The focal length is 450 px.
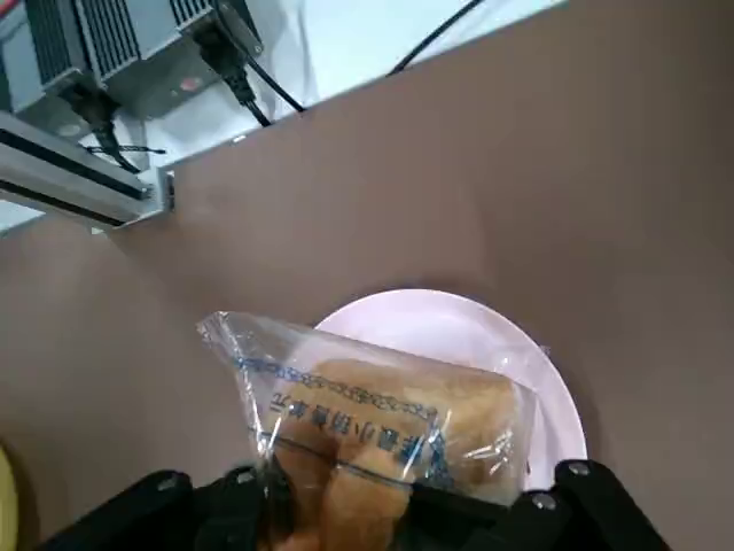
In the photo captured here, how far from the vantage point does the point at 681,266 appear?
0.798 feet

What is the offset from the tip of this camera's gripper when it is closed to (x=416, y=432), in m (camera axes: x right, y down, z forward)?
(0.023, -0.010, -0.027)

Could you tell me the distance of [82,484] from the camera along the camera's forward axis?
33.3 centimetres

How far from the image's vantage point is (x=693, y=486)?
22.5 centimetres

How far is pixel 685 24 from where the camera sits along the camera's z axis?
0.27m

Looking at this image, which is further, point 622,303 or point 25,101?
point 25,101

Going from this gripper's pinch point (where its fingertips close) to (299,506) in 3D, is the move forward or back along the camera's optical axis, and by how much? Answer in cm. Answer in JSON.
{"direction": "back", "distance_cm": 4.1}

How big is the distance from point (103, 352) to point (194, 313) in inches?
3.46

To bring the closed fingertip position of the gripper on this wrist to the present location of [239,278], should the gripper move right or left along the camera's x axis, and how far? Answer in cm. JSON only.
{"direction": "left", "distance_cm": 8.6}

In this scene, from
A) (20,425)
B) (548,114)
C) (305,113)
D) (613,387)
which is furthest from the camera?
(20,425)

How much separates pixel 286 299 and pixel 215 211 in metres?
0.09

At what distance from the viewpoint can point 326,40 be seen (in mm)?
340

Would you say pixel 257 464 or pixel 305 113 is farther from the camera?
pixel 305 113

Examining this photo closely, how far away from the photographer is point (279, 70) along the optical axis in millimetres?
348

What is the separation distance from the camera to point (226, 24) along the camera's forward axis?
323 mm

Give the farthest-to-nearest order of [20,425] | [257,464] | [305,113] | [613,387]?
[20,425] > [305,113] > [613,387] > [257,464]

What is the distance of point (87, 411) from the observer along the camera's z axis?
343 mm

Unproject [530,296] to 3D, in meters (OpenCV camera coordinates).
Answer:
(0.096, 0.011, 0.264)

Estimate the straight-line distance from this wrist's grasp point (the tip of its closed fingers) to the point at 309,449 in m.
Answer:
0.03

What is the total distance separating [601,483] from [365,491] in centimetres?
5.7

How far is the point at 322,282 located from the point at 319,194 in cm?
6.4

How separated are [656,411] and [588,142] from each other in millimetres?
159

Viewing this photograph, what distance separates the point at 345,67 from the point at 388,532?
314mm

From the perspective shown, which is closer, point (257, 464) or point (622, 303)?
point (257, 464)

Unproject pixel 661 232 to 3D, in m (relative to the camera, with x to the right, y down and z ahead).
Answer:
(0.166, -0.025, 0.249)

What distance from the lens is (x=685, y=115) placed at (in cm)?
25.6

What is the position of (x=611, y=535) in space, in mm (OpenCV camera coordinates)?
(47, 50, 85)
